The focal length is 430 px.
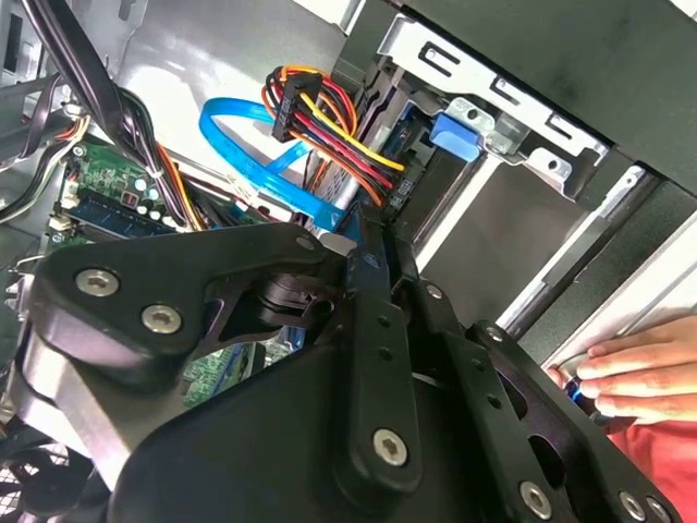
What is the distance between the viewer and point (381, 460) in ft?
0.20

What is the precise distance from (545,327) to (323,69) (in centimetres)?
21.0

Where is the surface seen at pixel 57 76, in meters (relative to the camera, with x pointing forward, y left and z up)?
(0.199, 0.135, 0.085)

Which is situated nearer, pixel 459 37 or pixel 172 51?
pixel 459 37

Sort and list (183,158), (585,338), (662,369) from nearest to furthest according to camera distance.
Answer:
1. (183,158)
2. (662,369)
3. (585,338)

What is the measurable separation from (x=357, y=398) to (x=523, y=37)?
0.11 metres

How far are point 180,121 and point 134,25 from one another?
85mm

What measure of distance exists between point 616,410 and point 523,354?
0.34 metres

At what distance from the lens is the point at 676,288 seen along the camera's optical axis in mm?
385

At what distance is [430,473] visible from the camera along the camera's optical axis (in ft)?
0.23

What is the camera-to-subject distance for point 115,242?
0.261 feet

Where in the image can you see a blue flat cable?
(235, 156)

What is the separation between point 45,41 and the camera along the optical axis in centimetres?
15.7

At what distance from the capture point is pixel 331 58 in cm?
27.9

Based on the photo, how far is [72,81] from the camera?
0.544ft

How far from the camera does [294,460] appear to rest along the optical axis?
0.207ft

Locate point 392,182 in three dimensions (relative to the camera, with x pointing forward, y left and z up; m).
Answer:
(0.155, -0.016, 0.027)
